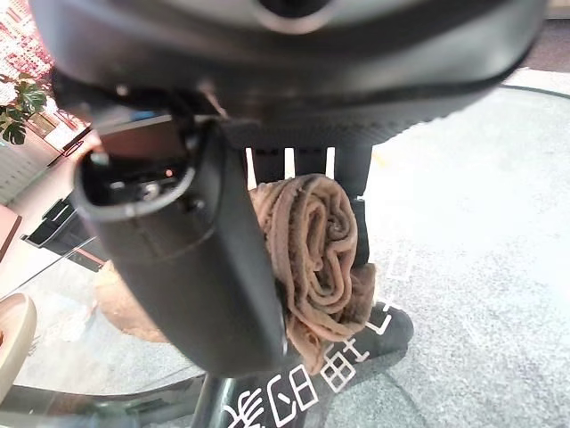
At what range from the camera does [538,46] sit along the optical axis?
27.34 inches

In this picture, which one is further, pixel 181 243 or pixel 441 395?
pixel 441 395

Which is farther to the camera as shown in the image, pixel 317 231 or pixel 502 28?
pixel 317 231

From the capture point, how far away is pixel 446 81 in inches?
2.13

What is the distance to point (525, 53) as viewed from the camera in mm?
51

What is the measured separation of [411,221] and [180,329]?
58.4 cm

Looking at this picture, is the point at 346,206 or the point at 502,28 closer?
the point at 502,28

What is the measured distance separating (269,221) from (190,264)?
0.112 feet

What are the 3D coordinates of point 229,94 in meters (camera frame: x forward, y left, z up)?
(0.053, 0.011, 0.025)

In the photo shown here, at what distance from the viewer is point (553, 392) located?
1.068 feet

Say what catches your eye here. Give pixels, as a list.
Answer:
- cloth [313,259]

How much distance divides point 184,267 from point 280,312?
0.137ft

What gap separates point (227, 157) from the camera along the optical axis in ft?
0.212

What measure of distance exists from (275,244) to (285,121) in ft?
0.137

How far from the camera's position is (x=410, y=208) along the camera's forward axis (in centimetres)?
59.4

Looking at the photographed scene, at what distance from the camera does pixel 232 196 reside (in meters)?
0.066

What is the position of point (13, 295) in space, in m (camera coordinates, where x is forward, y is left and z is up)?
(0.371, 0.377, -0.103)

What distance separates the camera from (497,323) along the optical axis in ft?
1.324
